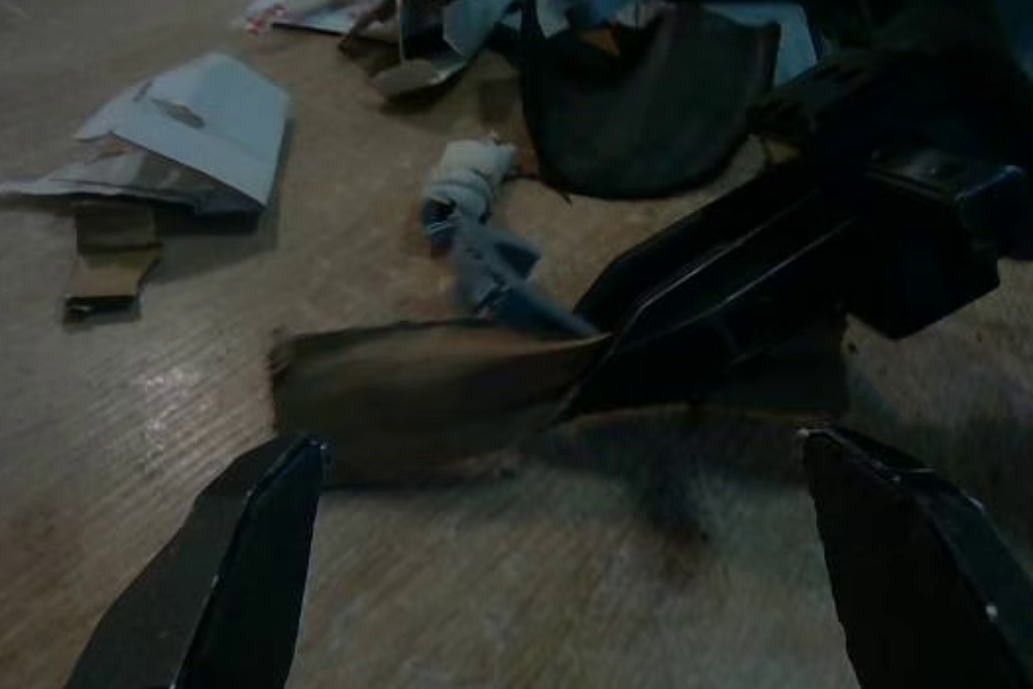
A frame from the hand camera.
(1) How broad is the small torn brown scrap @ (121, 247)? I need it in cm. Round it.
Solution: Approximately 2 cm
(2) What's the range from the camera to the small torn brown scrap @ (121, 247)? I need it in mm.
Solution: Approximately 237 mm
